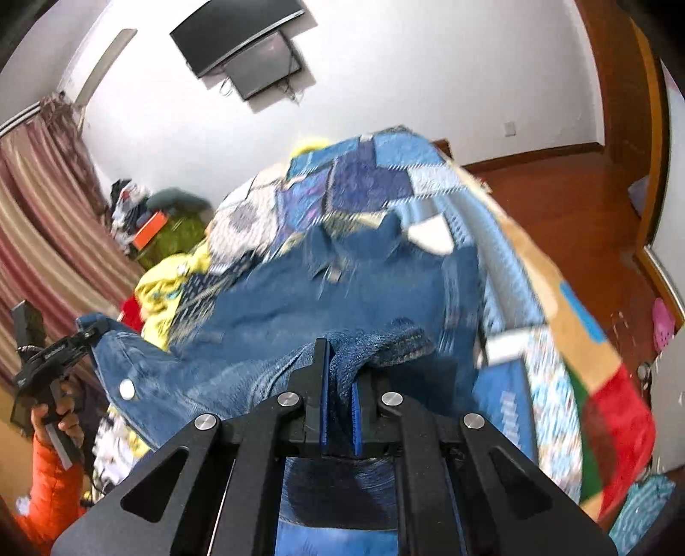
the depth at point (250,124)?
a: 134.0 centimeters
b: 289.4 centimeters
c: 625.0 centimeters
a
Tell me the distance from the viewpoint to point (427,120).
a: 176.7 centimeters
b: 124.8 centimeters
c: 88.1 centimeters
b
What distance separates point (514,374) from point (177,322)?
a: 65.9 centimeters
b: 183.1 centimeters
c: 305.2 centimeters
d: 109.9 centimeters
a
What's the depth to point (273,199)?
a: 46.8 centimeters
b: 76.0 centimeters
b
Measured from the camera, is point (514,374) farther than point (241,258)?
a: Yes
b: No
b
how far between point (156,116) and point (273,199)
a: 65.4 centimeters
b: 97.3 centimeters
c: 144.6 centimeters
c
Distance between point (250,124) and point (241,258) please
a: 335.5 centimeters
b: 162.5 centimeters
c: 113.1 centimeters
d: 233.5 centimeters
c
